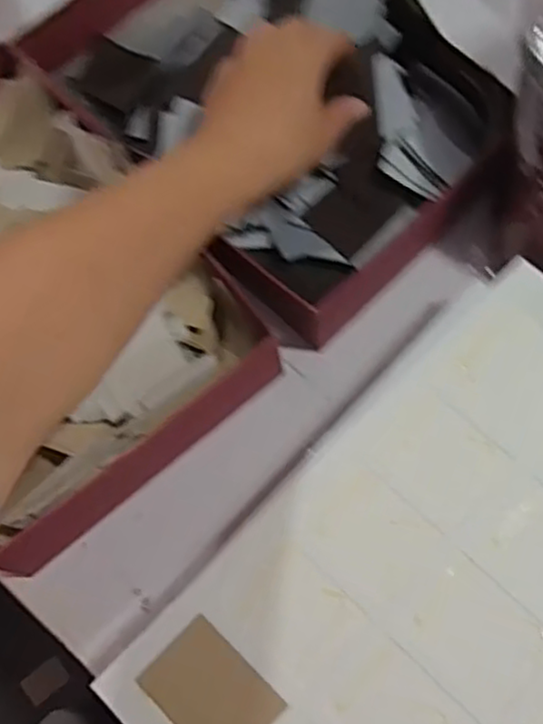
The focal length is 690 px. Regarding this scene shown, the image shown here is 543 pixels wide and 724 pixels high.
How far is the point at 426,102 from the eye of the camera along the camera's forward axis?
1.579ft

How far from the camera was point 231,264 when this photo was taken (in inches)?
17.14

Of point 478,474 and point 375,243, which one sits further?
point 375,243

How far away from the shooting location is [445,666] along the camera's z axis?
33.3cm

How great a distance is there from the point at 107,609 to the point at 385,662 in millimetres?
176

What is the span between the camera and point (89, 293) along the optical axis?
27.8 cm

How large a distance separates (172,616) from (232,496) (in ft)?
0.28

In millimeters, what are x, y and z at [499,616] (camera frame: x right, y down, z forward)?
(121, 135, 339)

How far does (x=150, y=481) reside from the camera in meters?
0.44

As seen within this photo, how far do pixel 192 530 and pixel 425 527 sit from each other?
14.5 centimetres

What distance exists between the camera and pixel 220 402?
438 mm

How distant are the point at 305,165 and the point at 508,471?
0.21 m

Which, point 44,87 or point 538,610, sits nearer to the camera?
point 538,610

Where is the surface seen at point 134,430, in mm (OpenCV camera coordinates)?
(-77, 41, 406)

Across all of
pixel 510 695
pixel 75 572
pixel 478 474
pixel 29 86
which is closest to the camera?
pixel 510 695

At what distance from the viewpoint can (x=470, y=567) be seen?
353 mm

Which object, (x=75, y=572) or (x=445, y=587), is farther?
(x=75, y=572)

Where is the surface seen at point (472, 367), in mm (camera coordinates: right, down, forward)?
(120, 4, 399)

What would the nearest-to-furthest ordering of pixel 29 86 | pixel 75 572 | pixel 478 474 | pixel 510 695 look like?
pixel 510 695 < pixel 478 474 < pixel 75 572 < pixel 29 86

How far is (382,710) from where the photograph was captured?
1.075ft

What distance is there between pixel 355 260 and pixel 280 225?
0.06 m

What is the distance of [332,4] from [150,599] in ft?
1.37

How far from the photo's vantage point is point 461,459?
0.38 meters
